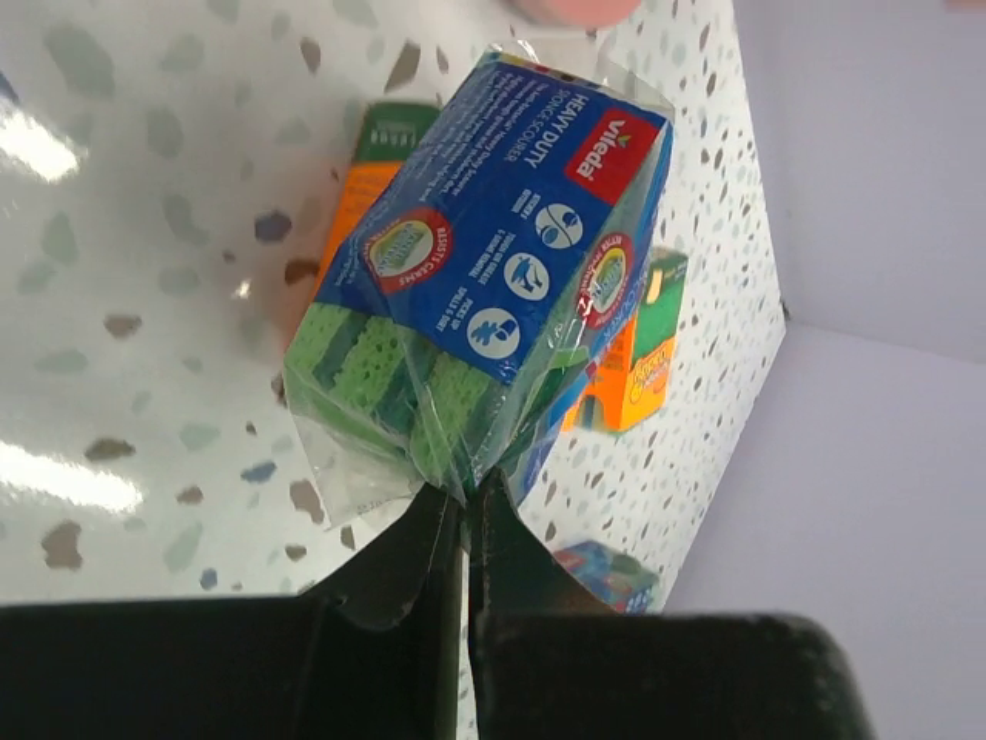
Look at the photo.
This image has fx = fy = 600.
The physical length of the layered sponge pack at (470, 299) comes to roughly 105 mm.
